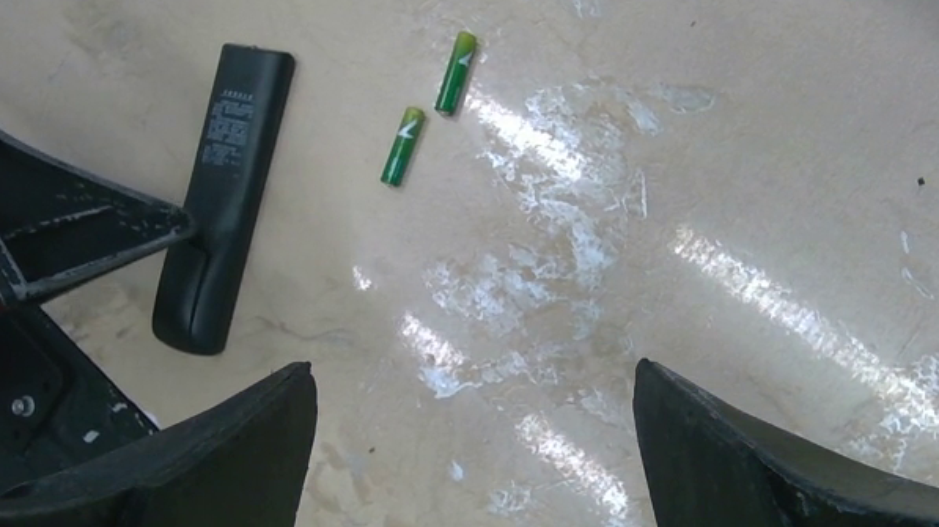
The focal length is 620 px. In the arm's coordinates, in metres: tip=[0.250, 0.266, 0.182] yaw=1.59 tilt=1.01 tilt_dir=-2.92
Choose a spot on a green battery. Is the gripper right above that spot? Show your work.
Green battery: at (456, 74)
Where the gripper would land: (574, 369)
Gap right in the image ≈ -0.057 m
Gap up in the image ≈ 0.155 m
Image right, in the arm's axes = (cos(yaw), sin(yaw)) = (cos(1.59), sin(1.59)) = (-0.019, 1.000)
Image up, in the arm's axes = (-sin(yaw), cos(yaw)) = (-1.000, -0.019)
Move = gap right × image right + gap up × image up = -0.057 × (-0.019, 1.000) + 0.155 × (-1.000, -0.019) = (-0.154, -0.060) m
Target = tip + move = (0.250, 0.266) + (-0.154, -0.060) = (0.096, 0.206) m
Length of the move = √((-0.154)² + (-0.060)²) = 0.165 m
Lined up (within 0.02 m)? 0.165 ≥ 0.02, so no
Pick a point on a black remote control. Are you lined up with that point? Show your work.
Black remote control: at (205, 266)
Where the gripper would land: (574, 369)
Gap right in the image ≈ -0.207 m
Gap up in the image ≈ 0.058 m
Image right, in the arm's axes = (cos(yaw), sin(yaw)) = (cos(1.59), sin(1.59)) = (-0.019, 1.000)
Image up, in the arm's axes = (-sin(yaw), cos(yaw)) = (-1.000, -0.019)
Move = gap right × image right + gap up × image up = -0.207 × (-0.019, 1.000) + 0.058 × (-1.000, -0.019) = (-0.054, -0.208) m
Target = tip + move = (0.250, 0.266) + (-0.054, -0.208) = (0.196, 0.058) m
Length of the move = √((-0.054)² + (-0.208)²) = 0.215 m
Lined up (within 0.02 m)? 0.215 ≥ 0.02, so no
